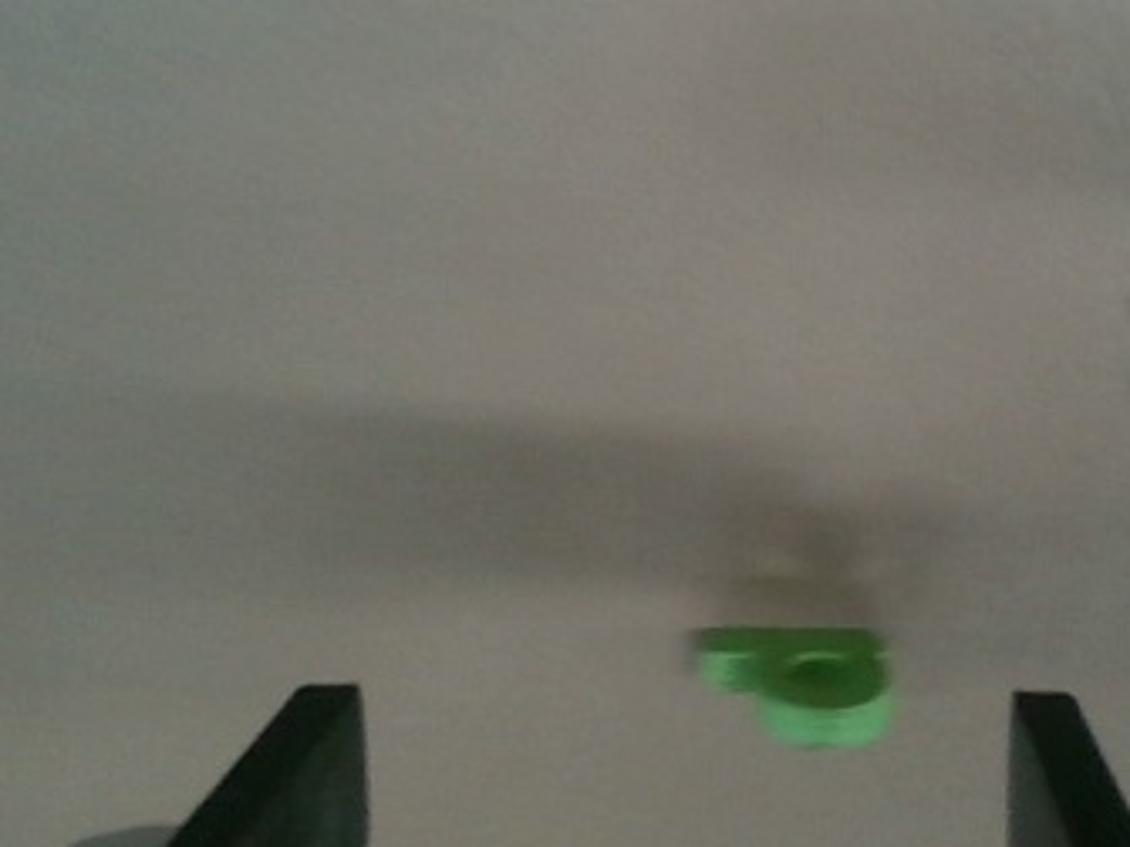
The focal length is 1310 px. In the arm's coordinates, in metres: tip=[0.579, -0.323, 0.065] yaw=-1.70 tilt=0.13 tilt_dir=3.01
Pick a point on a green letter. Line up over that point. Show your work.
Green letter: pixel (801, 679)
Going straight down, the gripper lands at: (707, 554)
Offset right in the picture: about 0.016 m
Offset up in the picture: about -0.018 m
Picture right, in the arm's axes = (cos(yaw), sin(yaw)) = (cos(-1.70), sin(-1.70)) = (-0.129, -0.992)
Picture up, in the arm's axes = (-sin(yaw), cos(yaw)) = (0.992, -0.129)
Move = offset right * picture right + offset up * picture up = 0.016 * (-0.129, -0.992) + (-0.018) * (0.992, -0.129) = (-0.020, -0.014) m
Target = tip + move = (0.579, -0.323) + (-0.020, -0.014) = (0.559, -0.337) m
Distance to move = sqrt((-0.020)^2 + (-0.014)^2) = 0.024 m
Lined up before moving (within 0.02 m)? 0.024 >= 0.02, so no
